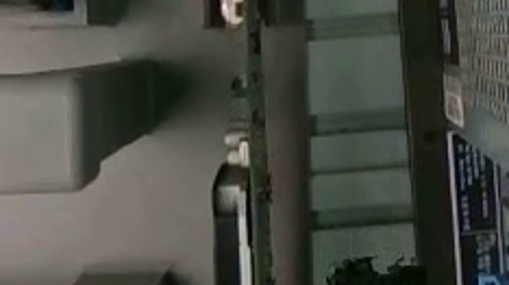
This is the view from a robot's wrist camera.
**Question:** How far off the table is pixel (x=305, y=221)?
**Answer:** 0 mm

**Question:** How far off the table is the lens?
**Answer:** 355 mm

